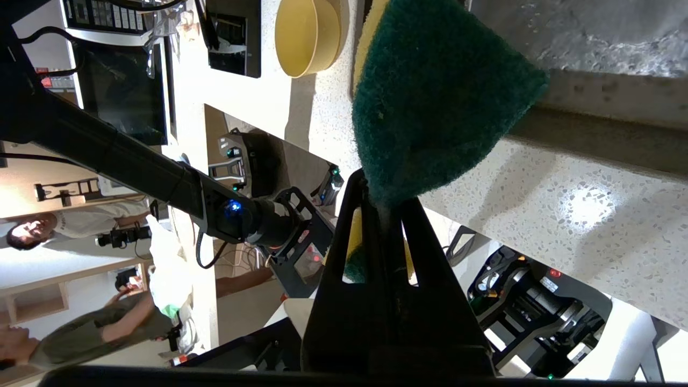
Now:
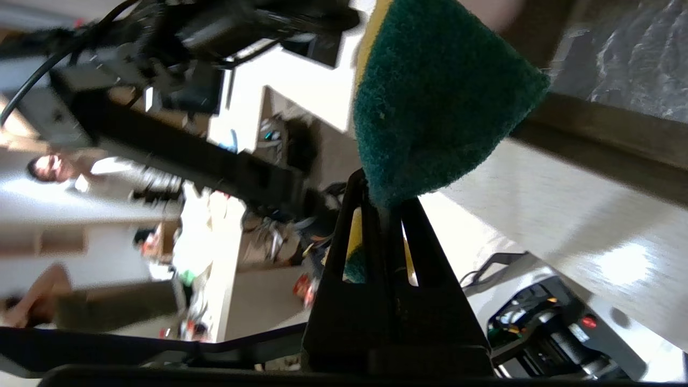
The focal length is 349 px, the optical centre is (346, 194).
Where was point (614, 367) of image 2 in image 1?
[587, 309]
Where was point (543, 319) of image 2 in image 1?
[516, 278]
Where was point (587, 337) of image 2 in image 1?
[556, 287]
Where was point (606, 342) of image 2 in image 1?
[573, 287]
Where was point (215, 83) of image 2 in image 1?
[156, 111]
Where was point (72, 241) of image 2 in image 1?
[51, 298]
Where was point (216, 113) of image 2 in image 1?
[164, 142]
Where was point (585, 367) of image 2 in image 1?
[561, 315]
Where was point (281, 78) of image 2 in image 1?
[216, 95]
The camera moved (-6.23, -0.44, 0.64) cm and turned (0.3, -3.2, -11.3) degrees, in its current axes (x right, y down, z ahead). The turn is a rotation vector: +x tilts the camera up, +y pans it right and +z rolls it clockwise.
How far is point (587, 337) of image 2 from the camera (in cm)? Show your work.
Same point in image 1: (556, 287)
Lens distortion: small
Corrected for the turn = (556, 287) rotated by (-0.3, 3.2, 11.3) degrees = (560, 335)
Disparity in x = 560 - 587 = -27 px
Pixels from centre = 560 - 346 = 214 px
Depth = (focal length × move right - pixels from centre × move ahead) / disparity = (349 × (-6.23) - 214 × 0.64) / (-27) = (-2174.27 - 136.96) / (-27) = -2311.23 / (-27) = 85.6 cm
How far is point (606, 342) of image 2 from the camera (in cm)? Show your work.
Same point in image 1: (573, 287)
Lens distortion: small
Corrected for the turn = (573, 287) rotated by (-0.3, 3.2, 11.3) degrees = (578, 339)
Disparity in x = 578 - 606 = -28 px
Pixels from centre = 578 - 346 = 232 px
Depth = (focal length × move right - pixels from centre × move ahead) / disparity = (349 × (-6.23) - 232 × 0.64) / (-28) = (-2174.27 - 148.48) / (-28) = -2322.75 / (-28) = 83.0 cm
